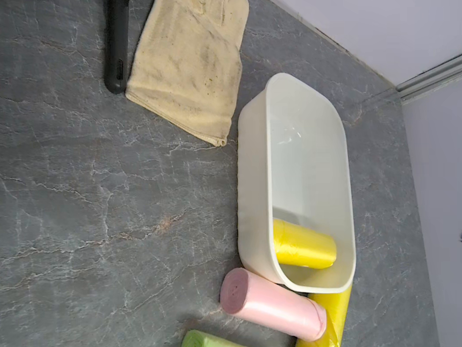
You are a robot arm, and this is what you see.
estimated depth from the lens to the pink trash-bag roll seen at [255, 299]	12 in
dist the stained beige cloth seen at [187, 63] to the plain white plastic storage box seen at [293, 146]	8 in
